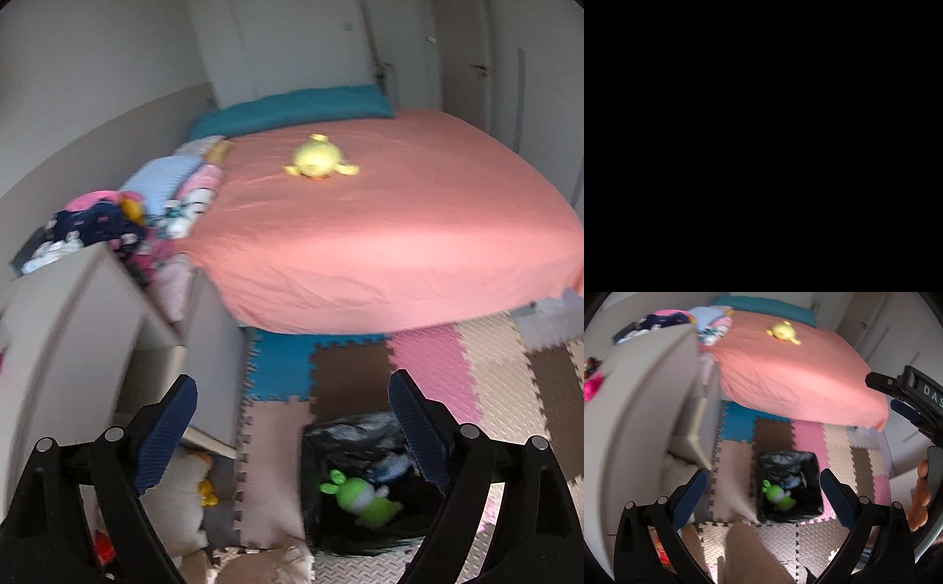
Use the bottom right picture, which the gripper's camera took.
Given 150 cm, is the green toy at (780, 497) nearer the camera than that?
Yes
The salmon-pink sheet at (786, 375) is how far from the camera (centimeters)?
The depth is 73.8 cm.
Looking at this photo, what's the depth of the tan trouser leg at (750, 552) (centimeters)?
Somewhere near 26.5 cm.
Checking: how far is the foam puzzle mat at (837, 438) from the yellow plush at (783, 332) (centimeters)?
Close to 97.3 cm.
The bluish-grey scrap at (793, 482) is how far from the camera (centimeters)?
The depth is 79.7 cm.
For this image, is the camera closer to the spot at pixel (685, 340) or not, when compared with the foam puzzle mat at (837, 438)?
Yes
